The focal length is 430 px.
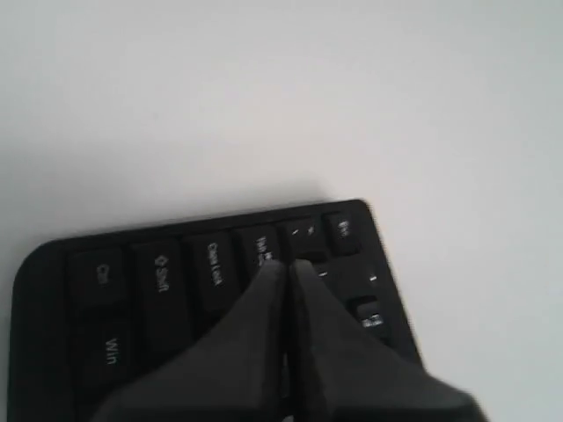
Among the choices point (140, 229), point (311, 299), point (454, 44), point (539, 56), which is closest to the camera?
point (311, 299)

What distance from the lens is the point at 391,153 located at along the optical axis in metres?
0.241

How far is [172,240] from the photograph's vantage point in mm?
158

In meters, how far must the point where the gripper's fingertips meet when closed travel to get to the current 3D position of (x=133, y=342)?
0.055

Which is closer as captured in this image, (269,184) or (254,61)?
(269,184)

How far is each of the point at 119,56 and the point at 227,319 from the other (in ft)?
0.524

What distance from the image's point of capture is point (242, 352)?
70 mm

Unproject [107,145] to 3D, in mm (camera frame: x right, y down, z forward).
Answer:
(-72, -20, 181)

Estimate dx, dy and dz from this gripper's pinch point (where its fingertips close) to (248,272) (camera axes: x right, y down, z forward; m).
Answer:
(-0.014, -0.005, 0.041)

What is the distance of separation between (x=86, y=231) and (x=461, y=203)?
0.193 metres

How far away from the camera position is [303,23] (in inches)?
10.15

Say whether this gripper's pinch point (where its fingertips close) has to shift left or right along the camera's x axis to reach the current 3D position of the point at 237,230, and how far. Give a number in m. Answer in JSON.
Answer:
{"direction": "left", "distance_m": 0.019}

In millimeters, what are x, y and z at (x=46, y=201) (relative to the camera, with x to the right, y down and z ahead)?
(-88, 3, 164)

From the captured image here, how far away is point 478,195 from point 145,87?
0.192 metres

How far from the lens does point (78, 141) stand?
0.177 m

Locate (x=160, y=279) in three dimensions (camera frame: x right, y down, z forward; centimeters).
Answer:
(-4.1, 2.9, 15.0)

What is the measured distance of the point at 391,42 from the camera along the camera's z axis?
281 millimetres

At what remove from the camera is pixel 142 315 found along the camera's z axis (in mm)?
145

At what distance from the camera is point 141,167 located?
18.3 cm

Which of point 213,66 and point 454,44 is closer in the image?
point 213,66

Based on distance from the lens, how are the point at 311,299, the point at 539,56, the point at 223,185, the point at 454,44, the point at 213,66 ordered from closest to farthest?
the point at 311,299
the point at 223,185
the point at 213,66
the point at 454,44
the point at 539,56

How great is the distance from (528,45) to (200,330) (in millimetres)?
340

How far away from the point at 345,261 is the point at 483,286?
95 mm

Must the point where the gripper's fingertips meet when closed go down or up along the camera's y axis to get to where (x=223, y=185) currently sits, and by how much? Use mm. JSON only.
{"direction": "up", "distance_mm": 38}

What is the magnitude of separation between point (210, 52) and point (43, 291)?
5.41 inches

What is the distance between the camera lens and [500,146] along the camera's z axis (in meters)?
0.279
